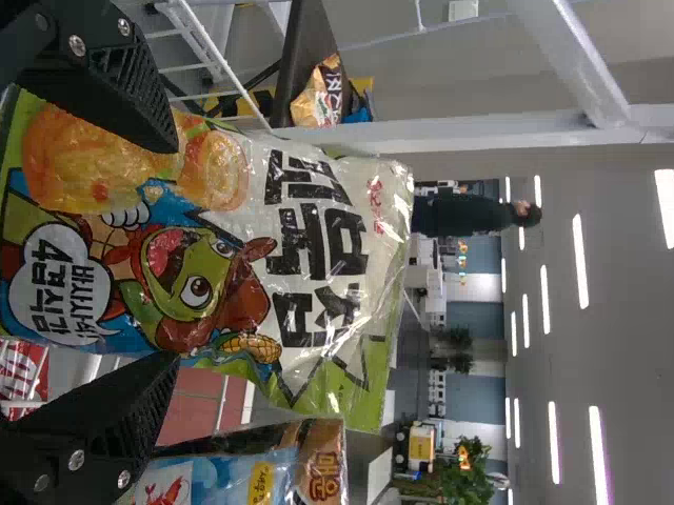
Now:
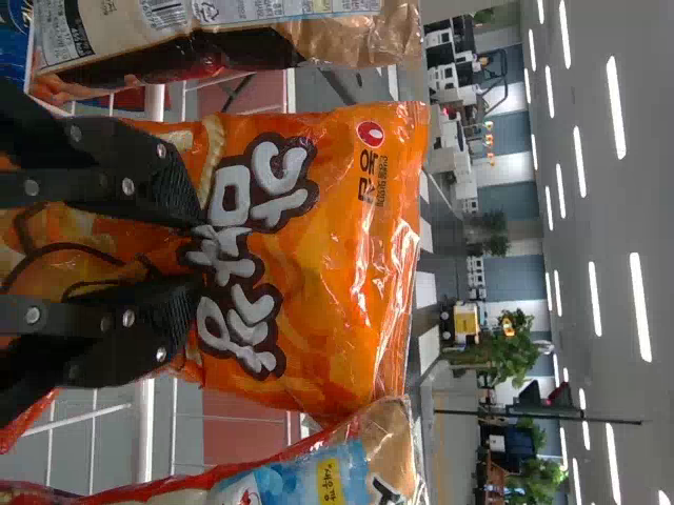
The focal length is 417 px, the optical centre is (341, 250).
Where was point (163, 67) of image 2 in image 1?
out of view
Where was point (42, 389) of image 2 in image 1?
on the gripper
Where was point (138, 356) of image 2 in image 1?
out of view
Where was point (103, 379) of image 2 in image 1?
out of view
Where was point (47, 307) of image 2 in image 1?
on the gripper
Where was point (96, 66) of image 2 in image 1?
out of view
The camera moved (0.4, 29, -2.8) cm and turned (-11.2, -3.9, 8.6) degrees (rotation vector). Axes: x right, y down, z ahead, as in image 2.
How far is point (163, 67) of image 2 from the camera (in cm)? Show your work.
Match in image 1: out of view, so can't triangulate
Depth by eye ≈ 20.6 cm
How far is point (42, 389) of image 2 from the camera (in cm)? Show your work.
Match in image 1: it moves with the camera, so can't triangulate
Depth by eye ≈ 10.8 cm
